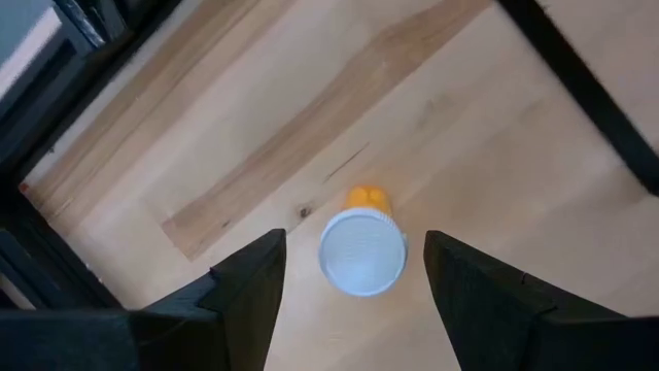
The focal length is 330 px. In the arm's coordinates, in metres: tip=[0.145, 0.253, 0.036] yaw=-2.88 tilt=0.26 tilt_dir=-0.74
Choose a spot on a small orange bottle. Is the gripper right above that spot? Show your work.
Small orange bottle: pixel (359, 247)
Where the gripper would land: (362, 246)
Error right in the picture ≈ 0.000 m
Error up in the picture ≈ 0.003 m
Picture right, in the arm's axes = (cos(yaw), sin(yaw)) = (cos(-2.88), sin(-2.88)) = (-0.966, -0.259)
Picture up, in the arm's axes = (-sin(yaw), cos(yaw)) = (0.259, -0.966)
Move = error right × picture right + error up × picture up = 0.000 × (-0.966, -0.259) + 0.003 × (0.259, -0.966) = (0.001, -0.003) m
New position = tip + move = (0.145, 0.253) + (0.001, -0.003) = (0.146, 0.250) m
Length of the move = √(0.001² + (-0.003)²) = 0.003 m
Lined up (within 0.02 m)? 0.003 < 0.02, so yes
